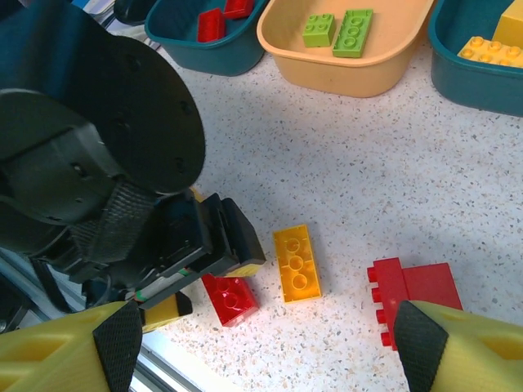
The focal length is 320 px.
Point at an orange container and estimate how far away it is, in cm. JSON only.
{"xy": [398, 24], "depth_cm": 36.2}
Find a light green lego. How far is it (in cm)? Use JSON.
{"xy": [349, 45], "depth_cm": 35.4}
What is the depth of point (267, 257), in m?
0.30
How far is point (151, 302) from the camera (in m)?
0.20
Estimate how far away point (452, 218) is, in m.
0.27
